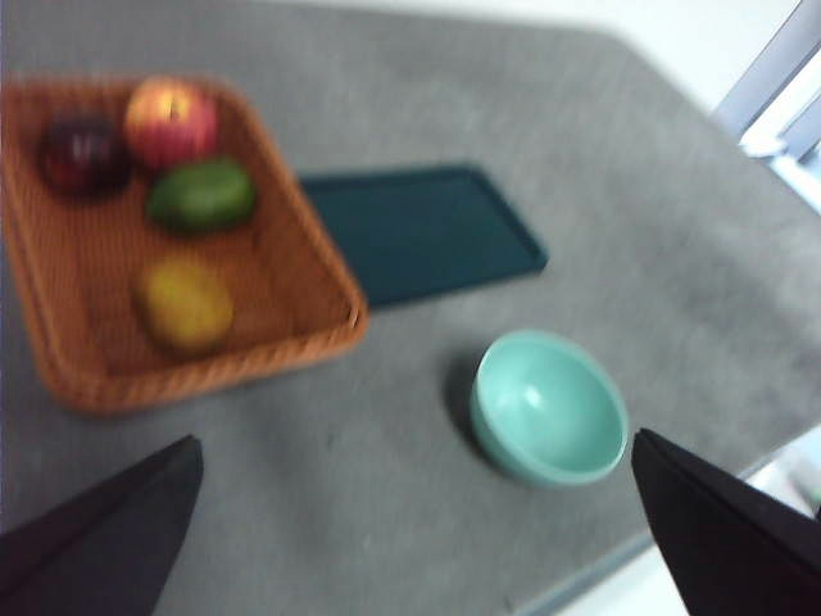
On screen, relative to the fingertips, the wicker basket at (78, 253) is higher.
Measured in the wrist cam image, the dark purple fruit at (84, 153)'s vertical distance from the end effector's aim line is 3 cm up.
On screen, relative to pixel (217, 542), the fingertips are higher.
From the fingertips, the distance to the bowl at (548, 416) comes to 37 cm.
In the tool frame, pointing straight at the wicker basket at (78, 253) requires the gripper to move down.
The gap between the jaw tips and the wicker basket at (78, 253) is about 38 cm.
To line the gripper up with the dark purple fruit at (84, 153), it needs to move 24 cm left.
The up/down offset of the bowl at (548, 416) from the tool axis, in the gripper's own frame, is 18 cm down.
